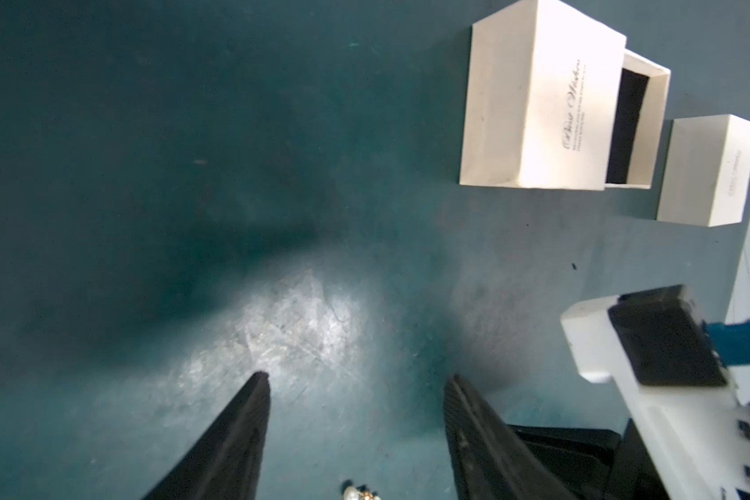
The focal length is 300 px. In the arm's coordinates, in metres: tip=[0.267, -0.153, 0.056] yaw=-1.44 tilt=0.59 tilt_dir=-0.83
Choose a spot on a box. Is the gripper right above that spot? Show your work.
Box: pixel (545, 58)
Where the gripper would land: (310, 331)
Offset right in the image ≈ 0.100 m
Offset up in the image ≈ 0.112 m
Image right, in the arm's axes = (cos(yaw), sin(yaw)) = (cos(-1.44), sin(-1.44)) = (0.130, -0.991)
Image up, in the arm's axes = (-sin(yaw), cos(yaw)) = (0.991, 0.130)
Move = offset right · image right + offset up · image up = 0.100 · (0.130, -0.991) + 0.112 · (0.991, 0.130) = (0.124, -0.085) m
New position = tip + move = (0.267, -0.153) + (0.124, -0.085) = (0.391, -0.238) m
Length of the move = √(0.124² + (-0.085)²) = 0.150 m
Lined up (within 0.02 m)? 0.150 ≥ 0.02, so no
